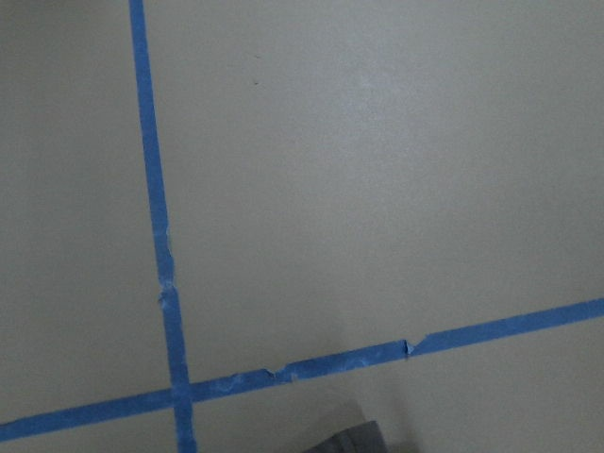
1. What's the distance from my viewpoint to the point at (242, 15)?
Somewhere near 314mm.
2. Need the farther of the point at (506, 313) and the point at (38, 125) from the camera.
The more distant is the point at (38, 125).
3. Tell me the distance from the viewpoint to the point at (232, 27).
311mm, roughly.
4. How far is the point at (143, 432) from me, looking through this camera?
That's 232mm.
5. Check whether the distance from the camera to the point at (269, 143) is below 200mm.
No
